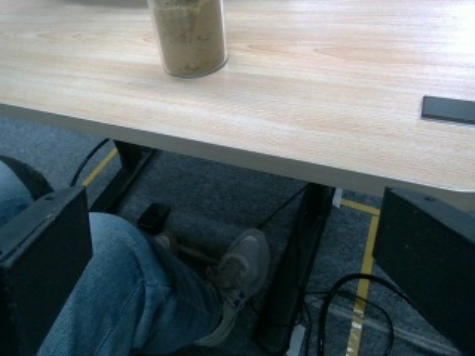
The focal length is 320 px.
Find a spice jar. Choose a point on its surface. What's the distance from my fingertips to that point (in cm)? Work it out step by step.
Where the fingertips would meet: pixel (228, 196), depth ~ 11.2 cm
Spice jar: pixel (186, 18), depth ~ 21.3 cm
Forward = object depth - fingertip depth = 21.3 - 11.2 = 10.1 cm
Right of the fingertips ~ -2.0 cm
Down from the fingertips ~ -11.2 cm
Total distance = sqrt(forward**2 + right**2 + down**2) = sqrt(10.1**2 + (-2.0)**2 + (-11.2)**2) = 15.2 cm
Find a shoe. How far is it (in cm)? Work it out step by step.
Location: (236, 278)
Opposite edges: (206, 272), (246, 300)
Size in pixels = sqrt((246 - 206)**2 + (300 - 272)**2) = 49 px
True size ~ 8.6 cm
Depth = focal length * true size / size in pixels = 320 * 8.6 / 49 = 56.2 cm
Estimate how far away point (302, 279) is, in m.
0.616
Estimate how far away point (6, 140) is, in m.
1.074
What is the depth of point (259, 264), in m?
0.559
